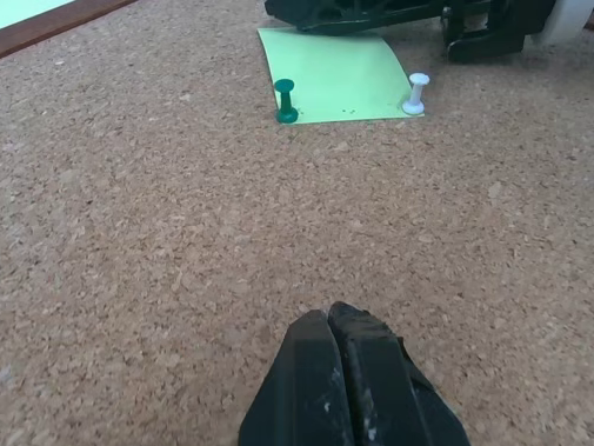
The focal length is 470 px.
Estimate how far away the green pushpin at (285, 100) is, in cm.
15.3
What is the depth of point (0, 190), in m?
0.14
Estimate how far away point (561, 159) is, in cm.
15.0
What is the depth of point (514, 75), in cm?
18.5
